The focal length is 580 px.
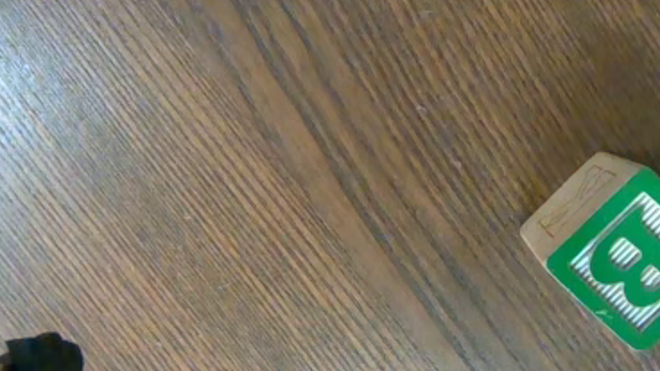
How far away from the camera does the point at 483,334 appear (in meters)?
0.157

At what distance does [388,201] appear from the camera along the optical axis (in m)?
0.155

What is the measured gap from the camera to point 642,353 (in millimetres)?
152

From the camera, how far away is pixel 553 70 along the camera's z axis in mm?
143

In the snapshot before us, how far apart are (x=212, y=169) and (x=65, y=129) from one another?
4.3 cm

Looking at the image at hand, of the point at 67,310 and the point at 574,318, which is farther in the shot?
the point at 67,310

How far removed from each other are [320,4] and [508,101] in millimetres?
55

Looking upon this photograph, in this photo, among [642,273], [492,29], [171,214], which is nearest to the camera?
[642,273]

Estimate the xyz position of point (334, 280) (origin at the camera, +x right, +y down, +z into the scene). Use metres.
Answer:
(0.002, 0.026, 0.161)

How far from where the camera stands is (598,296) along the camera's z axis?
0.397 feet

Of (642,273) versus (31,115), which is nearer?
(642,273)

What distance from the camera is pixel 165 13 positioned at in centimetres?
15.6

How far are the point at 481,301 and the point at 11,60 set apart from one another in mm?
145

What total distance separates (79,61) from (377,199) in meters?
0.089

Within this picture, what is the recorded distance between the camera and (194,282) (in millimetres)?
167

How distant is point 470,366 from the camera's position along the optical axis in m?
0.159

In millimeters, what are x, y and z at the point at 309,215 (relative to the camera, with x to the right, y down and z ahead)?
(-5, 8, 159)

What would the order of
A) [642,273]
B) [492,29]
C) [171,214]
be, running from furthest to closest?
[171,214]
[492,29]
[642,273]

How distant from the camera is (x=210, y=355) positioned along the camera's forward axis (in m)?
0.170

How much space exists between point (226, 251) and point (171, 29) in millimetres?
62

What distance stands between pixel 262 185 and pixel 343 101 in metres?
0.032

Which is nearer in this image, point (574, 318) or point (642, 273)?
point (642, 273)

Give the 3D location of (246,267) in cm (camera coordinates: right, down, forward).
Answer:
(-2.3, 2.3, 16.4)
